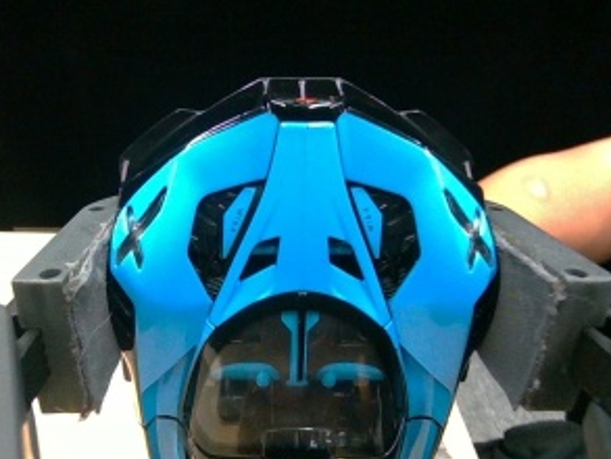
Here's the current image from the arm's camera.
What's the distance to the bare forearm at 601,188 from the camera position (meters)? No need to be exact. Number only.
0.36

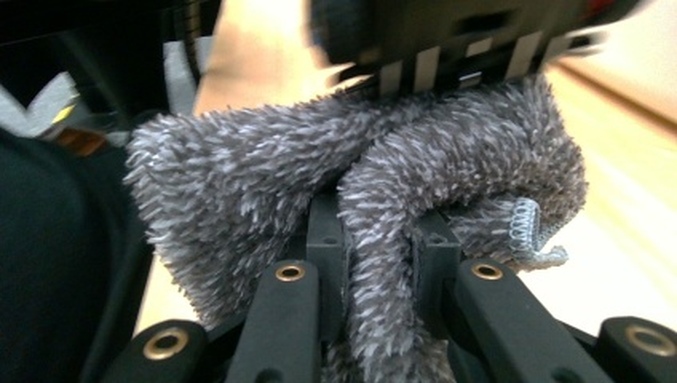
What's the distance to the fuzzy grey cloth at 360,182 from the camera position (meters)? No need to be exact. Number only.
0.08

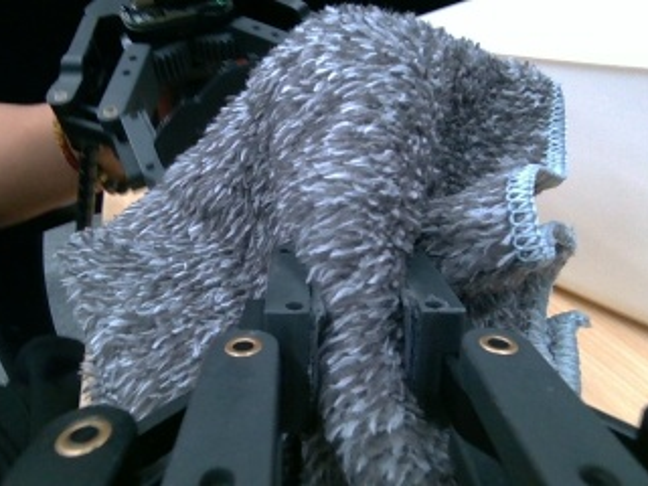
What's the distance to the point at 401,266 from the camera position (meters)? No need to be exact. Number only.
0.08

